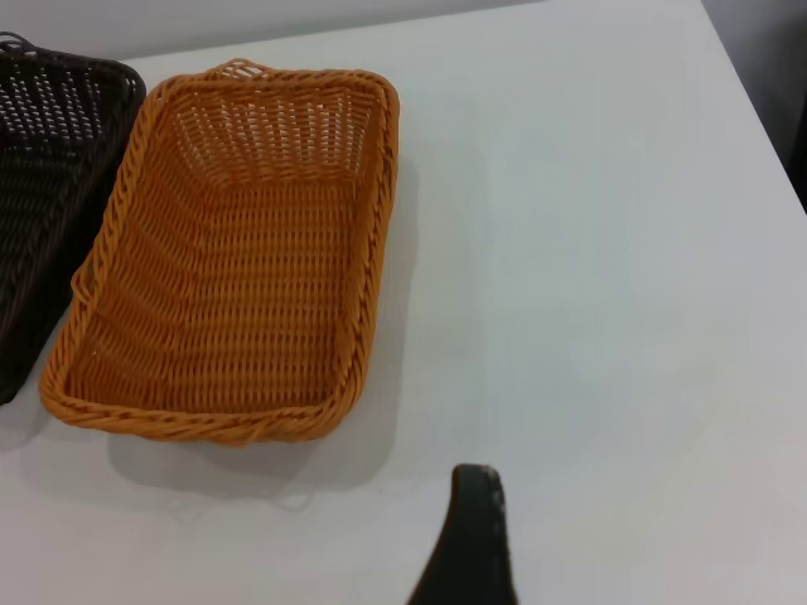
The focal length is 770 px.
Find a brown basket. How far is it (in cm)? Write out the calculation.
Pixel: (227, 291)
Edge pixels: (100, 231), (381, 273)
Size in pixels = sqrt((381 - 100)^2 + (273 - 231)^2) = 284 px
True size ≈ 19.6 cm
Depth = focal length * true size / size in pixels = 770 * 19.6 / 284 = 53.1 cm
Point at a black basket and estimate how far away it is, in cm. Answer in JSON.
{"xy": [51, 164], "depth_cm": 67.2}
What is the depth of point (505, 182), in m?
0.61
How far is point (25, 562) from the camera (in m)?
0.49
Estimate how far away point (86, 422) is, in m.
0.43
